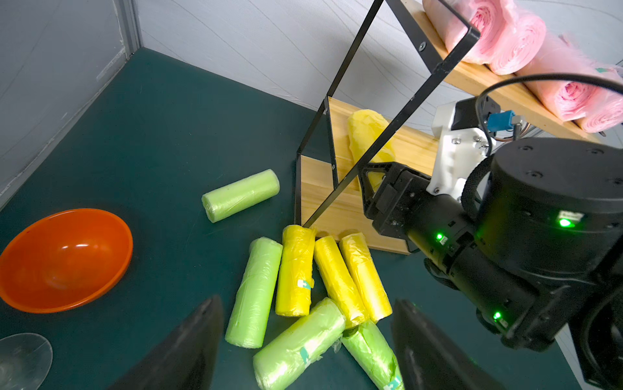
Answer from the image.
**Question:** I need the width of the light green roll at pixel (232, 198). Round it. Say it as you would aloud.
**Answer:** two inches

**Question:** Give an estimate of the overall length of the light green roll at pixel (232, 198). Round it. Say it as you would aloud.
**Answer:** five inches

**Question:** Roughly how far is the light green roll at pixel (232, 198) from the outermost yellow roll at pixel (353, 245) in the actual scene? Round it. Say it as you would aloud.
**Answer:** nine inches

